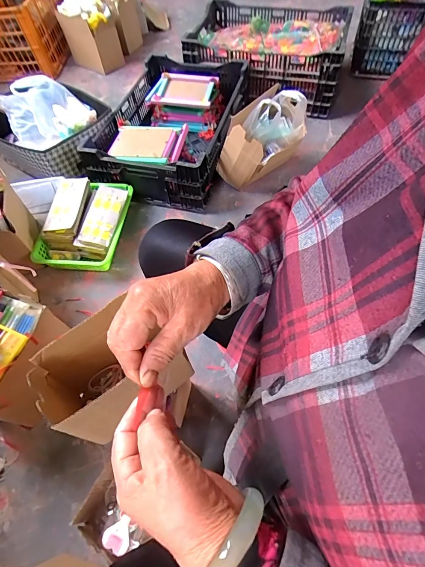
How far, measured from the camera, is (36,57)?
5.659 ft

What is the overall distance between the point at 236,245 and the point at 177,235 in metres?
0.24

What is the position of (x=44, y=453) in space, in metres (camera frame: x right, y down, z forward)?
(-0.382, 0.385, 0.724)

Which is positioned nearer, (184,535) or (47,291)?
(184,535)

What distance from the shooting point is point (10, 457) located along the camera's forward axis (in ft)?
2.38

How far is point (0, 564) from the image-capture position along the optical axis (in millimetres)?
626

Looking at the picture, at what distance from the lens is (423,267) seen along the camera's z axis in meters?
0.14

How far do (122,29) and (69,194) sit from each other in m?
1.08

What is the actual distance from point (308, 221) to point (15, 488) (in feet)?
2.72

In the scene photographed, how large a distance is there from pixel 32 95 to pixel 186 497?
1.40 meters

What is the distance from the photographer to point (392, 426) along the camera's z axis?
15.7 cm

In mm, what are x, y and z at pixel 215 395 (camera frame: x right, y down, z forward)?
(8, 265, 757)

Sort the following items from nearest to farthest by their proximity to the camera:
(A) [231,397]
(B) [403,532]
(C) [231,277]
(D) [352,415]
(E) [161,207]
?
(B) [403,532] < (D) [352,415] < (C) [231,277] < (A) [231,397] < (E) [161,207]

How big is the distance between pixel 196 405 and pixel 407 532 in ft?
2.11

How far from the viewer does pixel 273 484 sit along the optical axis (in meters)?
0.26

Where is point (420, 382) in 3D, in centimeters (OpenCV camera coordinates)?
(9.9, 4.7, 15.2)

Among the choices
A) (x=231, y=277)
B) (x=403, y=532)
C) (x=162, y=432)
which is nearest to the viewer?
(x=403, y=532)

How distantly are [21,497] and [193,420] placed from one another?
0.40 meters

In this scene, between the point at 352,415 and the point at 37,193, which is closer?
the point at 352,415

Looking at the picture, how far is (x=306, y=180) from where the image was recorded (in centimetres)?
25.8

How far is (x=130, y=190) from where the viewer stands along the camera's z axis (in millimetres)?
1052

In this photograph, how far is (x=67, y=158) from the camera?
1.07 meters

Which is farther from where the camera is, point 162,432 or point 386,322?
point 162,432
